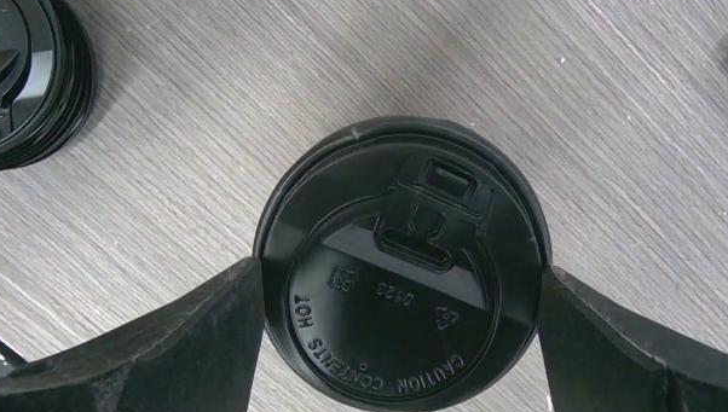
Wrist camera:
Input: Of pixel (552,198) and pixel (474,317), is the latter farther from the camera? Answer yes or no.
Output: No.
Input: In terms of distance from the camera, does pixel (432,349) exceed pixel (659,67)? Answer yes or no.
Output: No.
Input: What's the distance between pixel (333,244) and pixel (98,169)? Tell me briefly.
Output: Close to 17.5 cm.
Input: Please report the distance between the lens and pixel (154,231). Tell me briefly.
Output: 27.3 cm.
Input: Does the gap between the lens and pixel (333,244) exceed 30 cm? Answer yes or no.
Output: No.
Input: Judging from the image, how far is pixel (432,349) from pixel (154,231)? Tell me briefly.
Output: Around 18.0 cm.
Input: Distance from camera to pixel (98,169): does it exceed 62 cm? Answer yes or no.
Output: No.
